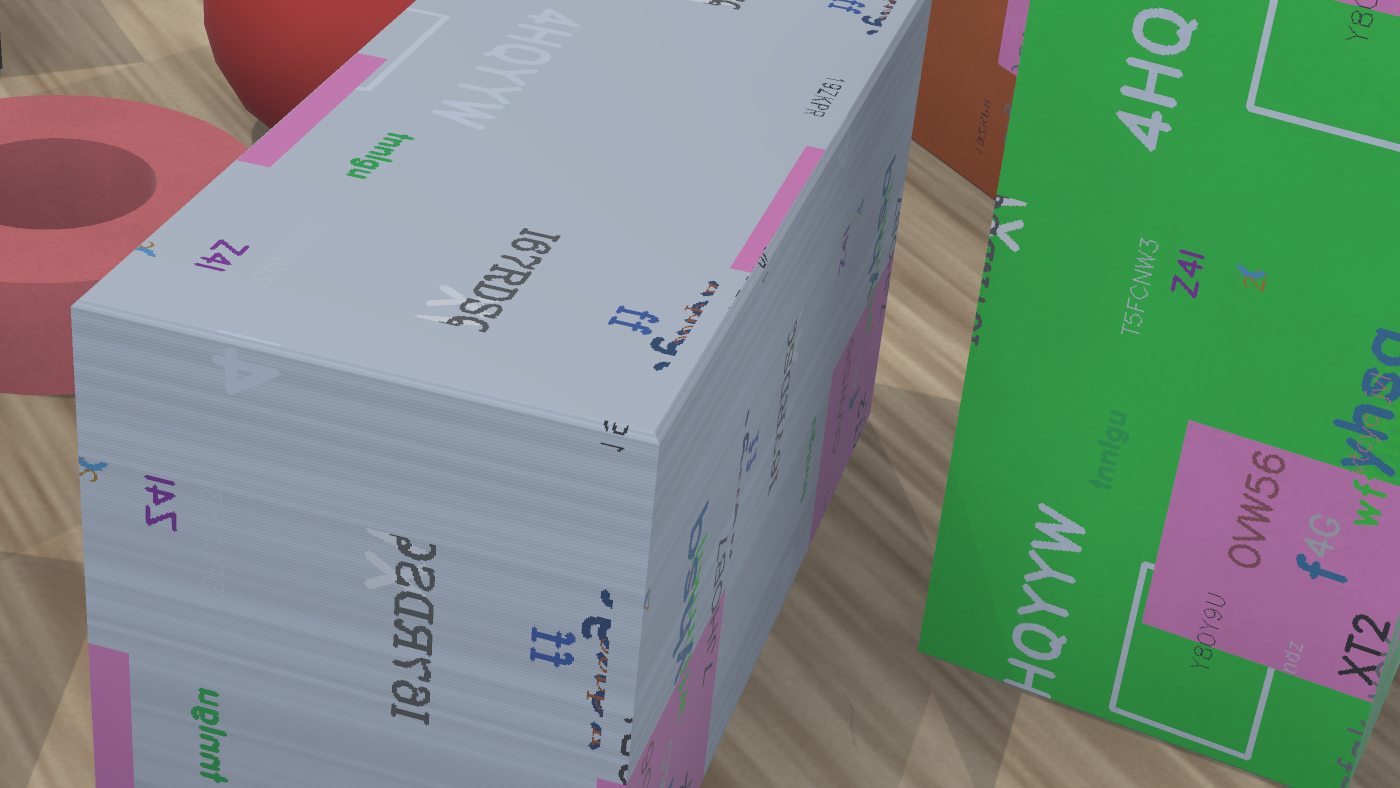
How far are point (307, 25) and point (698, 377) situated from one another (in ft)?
0.603

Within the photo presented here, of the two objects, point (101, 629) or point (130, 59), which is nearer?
point (101, 629)

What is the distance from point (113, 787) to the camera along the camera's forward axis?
10.53 inches

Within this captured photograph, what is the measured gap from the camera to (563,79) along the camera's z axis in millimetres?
292

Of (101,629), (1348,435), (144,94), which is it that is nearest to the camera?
(101,629)

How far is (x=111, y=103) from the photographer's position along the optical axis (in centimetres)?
39.9

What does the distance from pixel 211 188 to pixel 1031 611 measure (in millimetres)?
119

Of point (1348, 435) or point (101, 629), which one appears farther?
point (1348, 435)

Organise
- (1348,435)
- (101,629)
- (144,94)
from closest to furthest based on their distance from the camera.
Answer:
(101,629)
(1348,435)
(144,94)

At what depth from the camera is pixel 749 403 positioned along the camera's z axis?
266 mm

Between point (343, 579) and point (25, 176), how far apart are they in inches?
6.72

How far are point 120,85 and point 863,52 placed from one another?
0.633 ft

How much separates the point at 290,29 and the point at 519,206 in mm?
150

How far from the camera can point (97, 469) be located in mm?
246

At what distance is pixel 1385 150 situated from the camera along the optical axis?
0.854 ft

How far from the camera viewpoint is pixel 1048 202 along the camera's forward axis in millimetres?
281

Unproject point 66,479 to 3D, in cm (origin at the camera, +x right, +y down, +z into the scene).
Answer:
(-9.0, 1.2, 33.7)

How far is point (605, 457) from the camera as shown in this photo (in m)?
0.227

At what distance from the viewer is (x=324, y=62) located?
0.398 metres

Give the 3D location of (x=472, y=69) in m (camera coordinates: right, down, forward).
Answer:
(-0.028, -0.040, 0.292)

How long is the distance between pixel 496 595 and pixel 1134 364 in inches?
3.53

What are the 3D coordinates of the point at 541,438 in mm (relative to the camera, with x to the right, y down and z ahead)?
(-15, 4, 228)

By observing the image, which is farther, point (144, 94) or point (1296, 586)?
point (144, 94)
